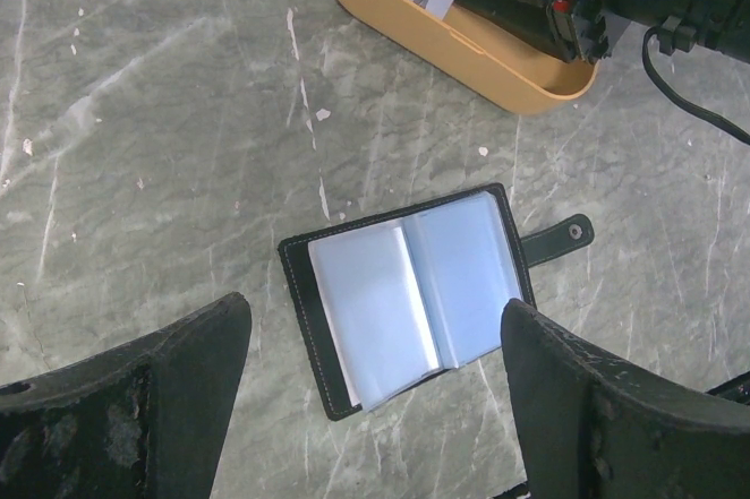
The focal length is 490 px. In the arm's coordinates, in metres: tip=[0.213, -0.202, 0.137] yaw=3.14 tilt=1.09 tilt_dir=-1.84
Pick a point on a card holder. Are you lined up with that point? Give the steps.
Card holder: pixel (390, 261)
Going straight down, the gripper lands at: (274, 309)
Error right in the picture ≈ 0.063 m
Error up in the picture ≈ 0.028 m
Picture right, in the arm's axes = (cos(yaw), sin(yaw)) = (cos(3.14), sin(3.14)) = (-1.000, 0.002)
Picture up, in the arm's axes = (-sin(yaw), cos(yaw)) = (-0.002, -1.000)
Move = error right · picture right + error up · picture up = 0.063 · (-1.000, 0.002) + 0.028 · (-0.002, -1.000) = (-0.063, -0.028) m
New position = tip + move = (0.213, -0.202) + (-0.063, -0.028) = (0.150, -0.230) m
Distance to move = √((-0.063)² + (-0.028)²) = 0.069 m
Lined up (within 0.02 m)? 0.069 ≥ 0.02, so no
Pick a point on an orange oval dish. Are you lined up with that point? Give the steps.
Orange oval dish: pixel (510, 72)
Going straight down, the gripper lands at: (274, 309)
Error right in the picture ≈ 0.123 m
Error up in the picture ≈ 0.141 m
Picture right, in the arm's axes = (cos(yaw), sin(yaw)) = (cos(3.14), sin(3.14)) = (-1.000, 0.002)
Picture up, in the arm's axes = (-sin(yaw), cos(yaw)) = (-0.002, -1.000)
Move = error right · picture right + error up · picture up = 0.123 · (-1.000, 0.002) + 0.141 · (-0.002, -1.000) = (-0.123, -0.141) m
New position = tip + move = (0.213, -0.202) + (-0.123, -0.141) = (0.090, -0.343) m
Distance to move = √((-0.123)² + (-0.141)²) = 0.187 m
Lined up (within 0.02 m)? 0.187 ≥ 0.02, so no
